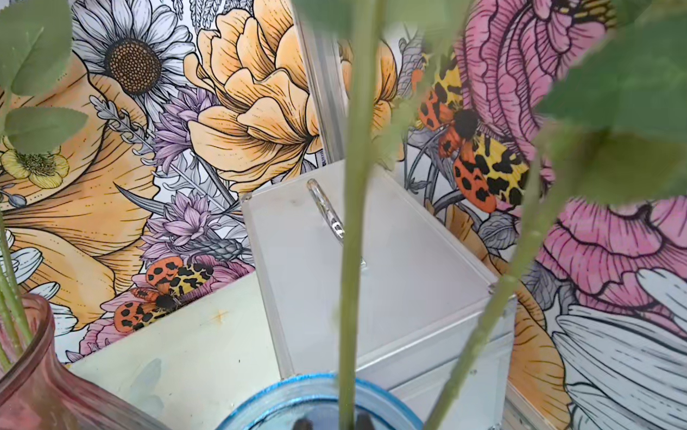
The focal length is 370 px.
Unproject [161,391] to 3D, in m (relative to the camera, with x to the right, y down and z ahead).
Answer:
(-0.221, 0.199, 0.429)

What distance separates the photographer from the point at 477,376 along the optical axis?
0.878ft

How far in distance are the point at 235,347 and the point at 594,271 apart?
15.38 inches

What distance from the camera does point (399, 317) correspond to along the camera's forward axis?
244 millimetres

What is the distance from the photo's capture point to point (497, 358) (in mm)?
266

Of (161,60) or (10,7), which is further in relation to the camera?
(161,60)

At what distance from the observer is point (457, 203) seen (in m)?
0.371

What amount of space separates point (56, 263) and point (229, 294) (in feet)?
0.725

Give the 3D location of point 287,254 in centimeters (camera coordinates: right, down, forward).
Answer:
(-5.0, 3.3, 31.7)

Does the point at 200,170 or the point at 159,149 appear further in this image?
the point at 200,170

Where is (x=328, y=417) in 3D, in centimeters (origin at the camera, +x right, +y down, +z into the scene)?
(-0.6, 7.8, 15.0)

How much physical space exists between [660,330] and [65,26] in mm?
435

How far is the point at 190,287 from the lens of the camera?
55.4 cm

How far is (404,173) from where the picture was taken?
0.443m

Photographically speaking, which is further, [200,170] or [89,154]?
[200,170]

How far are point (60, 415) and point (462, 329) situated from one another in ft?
0.898

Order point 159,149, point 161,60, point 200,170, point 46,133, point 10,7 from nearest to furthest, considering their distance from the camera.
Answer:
point 10,7 → point 46,133 → point 161,60 → point 159,149 → point 200,170

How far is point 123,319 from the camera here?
0.524 m

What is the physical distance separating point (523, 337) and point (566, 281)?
0.324 ft

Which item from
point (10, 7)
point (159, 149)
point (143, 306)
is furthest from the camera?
point (143, 306)

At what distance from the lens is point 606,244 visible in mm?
243

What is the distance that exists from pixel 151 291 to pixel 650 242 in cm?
56.2

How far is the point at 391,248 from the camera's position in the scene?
0.295 m
